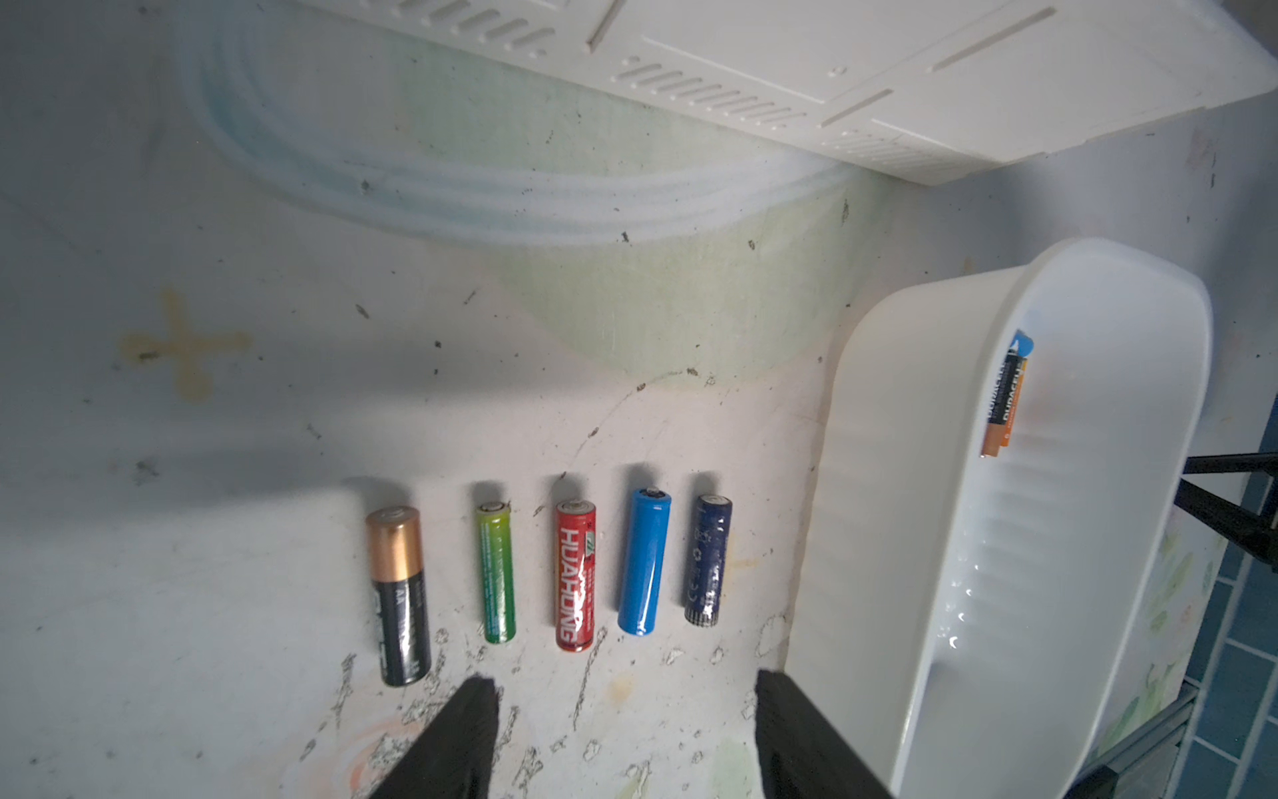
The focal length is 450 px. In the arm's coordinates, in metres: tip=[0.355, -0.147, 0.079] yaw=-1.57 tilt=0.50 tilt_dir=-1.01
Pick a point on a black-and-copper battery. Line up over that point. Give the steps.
Black-and-copper battery: pixel (393, 523)
Going straight down, the gripper lands at: (552, 550)
Error right in the image ~ -0.045 m
Error up in the image ~ 0.019 m
Image right, in the arm's axes = (cos(yaw), sin(yaw)) = (cos(-1.57), sin(-1.57)) = (0.001, -1.000)
Image up, in the arm's axes = (-sin(yaw), cos(yaw)) = (1.000, 0.001)
Move = error right * image right + error up * image up = -0.045 * (0.001, -1.000) + 0.019 * (1.000, 0.001) = (0.019, 0.045) m
Target = tip + move = (0.355, -0.147) + (0.019, 0.045) = (0.374, -0.102) m
Length of the move = sqrt(0.019**2 + 0.045**2) = 0.049 m
Lined up before the move (within 0.02 m)? 0.049 >= 0.02, so no
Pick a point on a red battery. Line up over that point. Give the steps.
Red battery: pixel (574, 514)
Going straight down, the gripper lands at: (552, 550)
Error right in the image ~ 0.007 m
Error up in the image ~ 0.012 m
Image right, in the arm's axes = (cos(yaw), sin(yaw)) = (cos(-1.57), sin(-1.57)) = (0.001, -1.000)
Image up, in the arm's axes = (-sin(yaw), cos(yaw)) = (1.000, 0.001)
Move = error right * image right + error up * image up = 0.007 * (0.001, -1.000) + 0.012 * (1.000, 0.001) = (0.012, -0.007) m
Target = tip + move = (0.355, -0.147) + (0.012, -0.007) = (0.367, -0.154) m
Length of the move = sqrt(0.012**2 + (-0.007)**2) = 0.014 m
Lined up before the move (within 0.02 m)? 0.014 < 0.02, so yes
